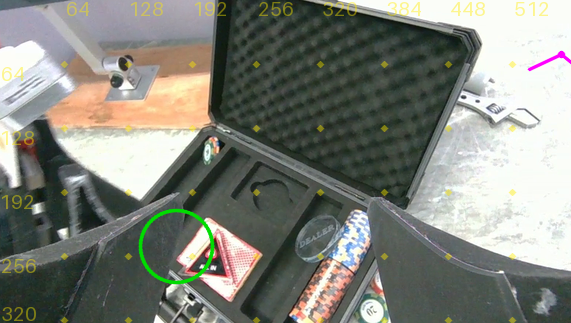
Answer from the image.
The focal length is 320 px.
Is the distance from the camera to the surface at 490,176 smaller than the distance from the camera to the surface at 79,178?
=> No
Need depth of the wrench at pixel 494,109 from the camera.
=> 474 mm
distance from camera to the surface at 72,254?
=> 78 mm
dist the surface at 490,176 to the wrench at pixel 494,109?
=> 109 mm
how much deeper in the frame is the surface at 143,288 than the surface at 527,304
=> 59 mm
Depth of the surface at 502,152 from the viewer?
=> 452 mm
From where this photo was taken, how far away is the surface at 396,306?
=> 110 mm
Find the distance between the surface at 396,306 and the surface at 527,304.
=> 65 mm
